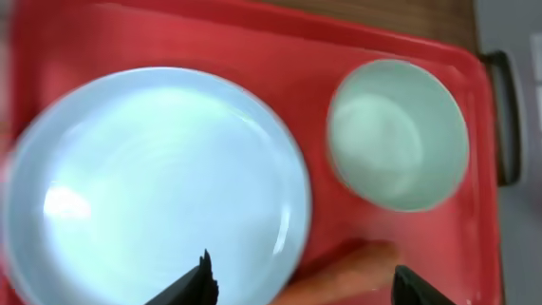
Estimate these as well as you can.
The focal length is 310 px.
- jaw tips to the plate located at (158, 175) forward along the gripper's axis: 4.7 inches.
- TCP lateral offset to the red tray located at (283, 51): Left 0.7 inches.
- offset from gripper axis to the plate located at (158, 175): Left 4.0 inches / down 1.0 inches.
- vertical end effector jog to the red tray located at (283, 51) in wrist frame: Up 1.9 inches.
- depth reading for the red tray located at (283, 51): 10.1 inches.
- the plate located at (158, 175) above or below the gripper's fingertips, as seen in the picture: Above.
